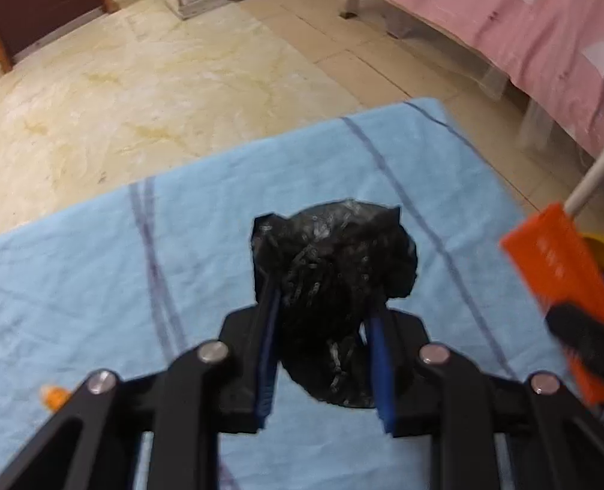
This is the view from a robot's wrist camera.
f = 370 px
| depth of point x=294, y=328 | 106 millimeters |
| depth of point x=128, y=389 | 79 millimeters |
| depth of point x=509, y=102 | 1312 millimeters |
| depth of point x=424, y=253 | 219 millimeters |
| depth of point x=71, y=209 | 240 millimeters |
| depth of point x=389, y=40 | 1527 millimeters |
